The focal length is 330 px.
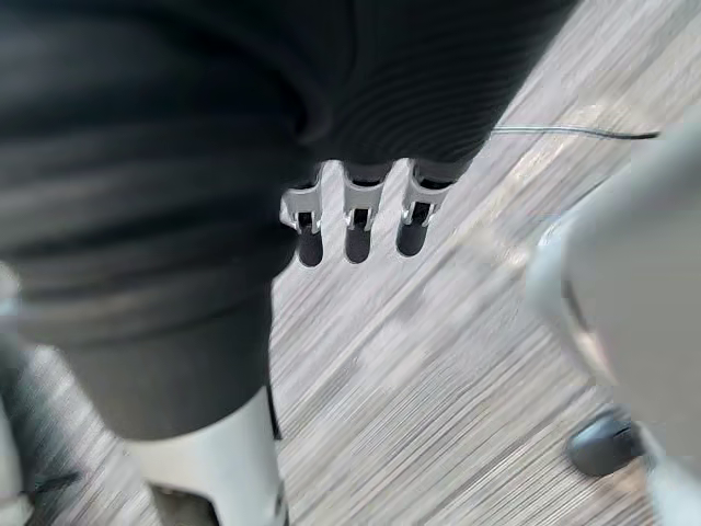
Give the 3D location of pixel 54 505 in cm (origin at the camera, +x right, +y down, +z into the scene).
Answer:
(-86.0, 68.8, 96.6)

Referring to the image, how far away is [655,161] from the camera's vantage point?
126mm

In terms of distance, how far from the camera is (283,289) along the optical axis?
669 millimetres

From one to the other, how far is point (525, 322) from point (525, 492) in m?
0.26

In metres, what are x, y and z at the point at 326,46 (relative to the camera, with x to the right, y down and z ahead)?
(-0.002, -0.032, 0.046)

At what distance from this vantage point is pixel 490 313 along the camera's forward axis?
525 millimetres

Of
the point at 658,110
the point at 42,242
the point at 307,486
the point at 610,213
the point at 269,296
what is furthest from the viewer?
the point at 307,486

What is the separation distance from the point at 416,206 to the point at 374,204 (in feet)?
0.07

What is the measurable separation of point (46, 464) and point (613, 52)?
65.49 inches

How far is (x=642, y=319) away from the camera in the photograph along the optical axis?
0.13m

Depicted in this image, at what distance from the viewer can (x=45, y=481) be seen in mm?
875

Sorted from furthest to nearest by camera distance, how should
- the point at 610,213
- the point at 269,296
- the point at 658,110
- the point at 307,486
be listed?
the point at 307,486, the point at 658,110, the point at 610,213, the point at 269,296

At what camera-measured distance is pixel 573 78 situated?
19.61 inches

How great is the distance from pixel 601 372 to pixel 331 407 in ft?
1.71

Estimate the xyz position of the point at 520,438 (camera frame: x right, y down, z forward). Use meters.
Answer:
(0.274, 0.247, 0.502)

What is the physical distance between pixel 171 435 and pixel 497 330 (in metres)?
0.54

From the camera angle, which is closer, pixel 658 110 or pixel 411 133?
pixel 411 133

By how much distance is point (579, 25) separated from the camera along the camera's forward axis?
1.628 ft

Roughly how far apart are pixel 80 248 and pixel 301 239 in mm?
118

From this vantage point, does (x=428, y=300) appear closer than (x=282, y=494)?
No

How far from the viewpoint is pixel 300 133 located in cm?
5.6

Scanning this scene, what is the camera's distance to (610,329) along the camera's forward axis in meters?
0.14

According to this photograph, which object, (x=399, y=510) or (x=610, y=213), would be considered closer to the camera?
(x=610, y=213)
